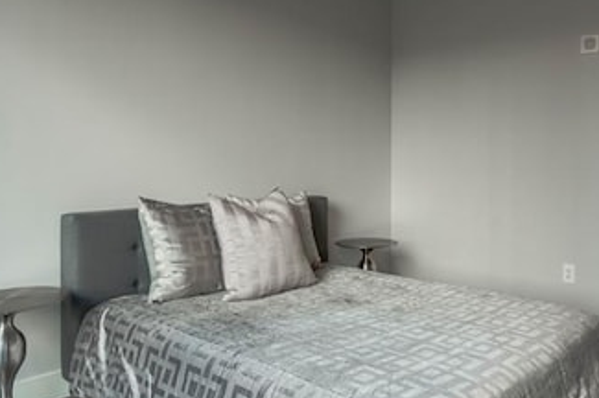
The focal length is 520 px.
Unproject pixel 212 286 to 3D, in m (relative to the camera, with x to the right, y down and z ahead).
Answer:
(-0.41, 0.44, 2.83)

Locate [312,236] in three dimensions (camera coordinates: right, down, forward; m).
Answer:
(0.11, 0.24, 3.45)

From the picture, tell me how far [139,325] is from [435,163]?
2590 millimetres

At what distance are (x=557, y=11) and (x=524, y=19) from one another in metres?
0.26

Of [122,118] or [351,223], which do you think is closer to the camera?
[122,118]

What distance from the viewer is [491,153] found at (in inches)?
148

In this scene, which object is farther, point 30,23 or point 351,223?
point 351,223

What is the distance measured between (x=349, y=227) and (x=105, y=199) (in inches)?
73.0

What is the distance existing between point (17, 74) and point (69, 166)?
0.50 meters

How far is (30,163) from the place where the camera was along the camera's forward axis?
285cm

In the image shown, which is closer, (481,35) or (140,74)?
(140,74)

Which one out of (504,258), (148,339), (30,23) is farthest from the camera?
(504,258)

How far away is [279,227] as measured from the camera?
2.91 metres

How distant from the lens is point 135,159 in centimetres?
317

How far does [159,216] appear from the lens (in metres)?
2.85

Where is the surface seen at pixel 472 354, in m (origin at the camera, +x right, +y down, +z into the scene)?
(0.60, 0.53, 1.75)

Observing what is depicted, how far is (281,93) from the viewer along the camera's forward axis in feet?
12.4

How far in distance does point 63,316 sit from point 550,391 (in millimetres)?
2322

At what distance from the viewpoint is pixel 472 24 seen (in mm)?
3817

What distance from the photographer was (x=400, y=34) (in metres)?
4.40

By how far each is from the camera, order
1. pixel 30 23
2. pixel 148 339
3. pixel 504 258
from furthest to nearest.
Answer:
pixel 504 258 → pixel 30 23 → pixel 148 339

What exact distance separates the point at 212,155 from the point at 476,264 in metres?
2.11

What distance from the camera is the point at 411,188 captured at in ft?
14.3
